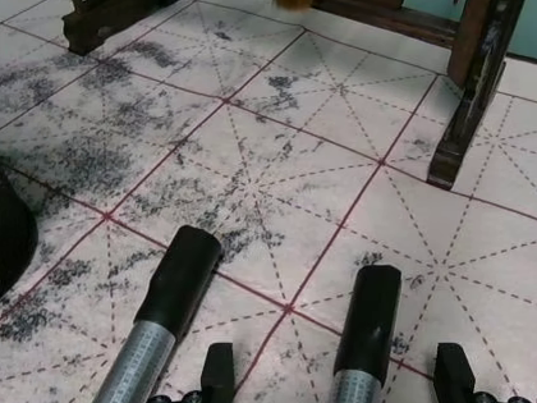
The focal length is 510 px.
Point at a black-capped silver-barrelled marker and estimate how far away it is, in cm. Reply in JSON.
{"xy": [179, 282], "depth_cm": 19.3}
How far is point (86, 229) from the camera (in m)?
0.229
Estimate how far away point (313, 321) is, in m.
0.201
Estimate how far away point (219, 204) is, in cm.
24.2
